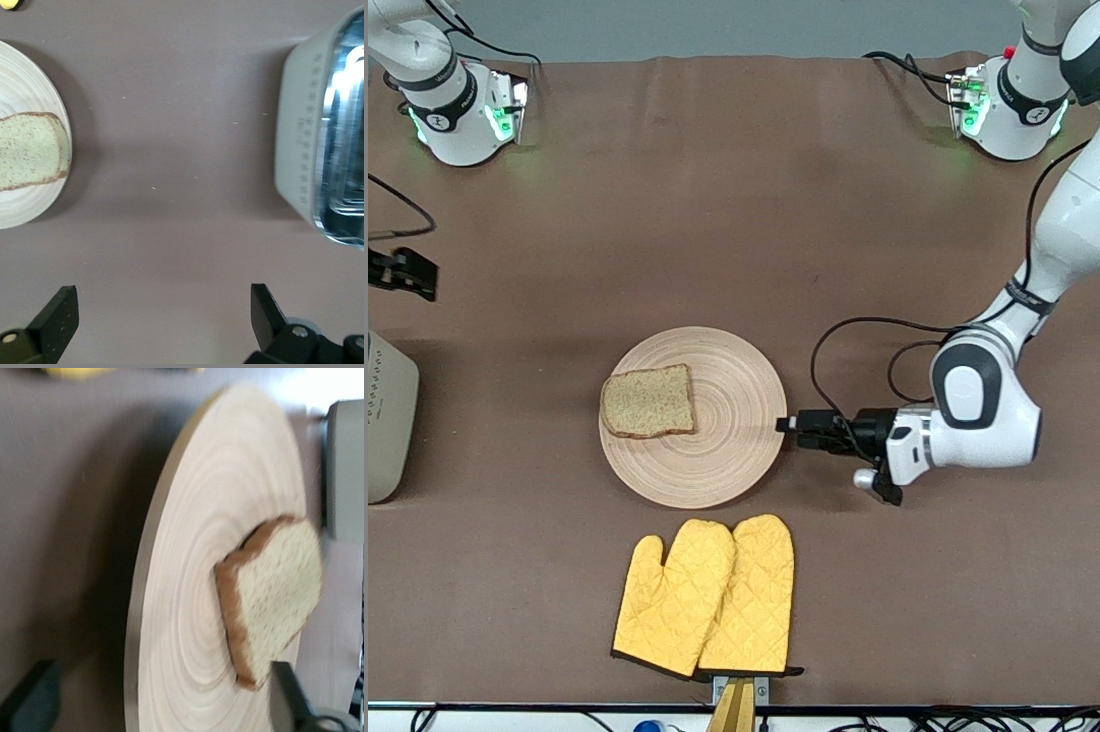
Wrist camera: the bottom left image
- the bread at pixel x=273, y=594 camera range: 14.0 inches.
- estimated 3D distance, the plate at pixel x=187, y=594 to the bread at pixel x=273, y=594: 4.3 inches.
- depth order the plate at pixel x=187, y=594 vs the point at x=99, y=586 - farther: The plate at pixel x=187, y=594.
- the point at x=181, y=423 depth (from camera): 11.1 inches.
- closer: the point at x=73, y=542 or the point at x=228, y=598: The point at x=73, y=542.
- range to the point at x=290, y=726: 4.8 inches.
- the point at x=346, y=638 depth (from camera): 42.7 inches.
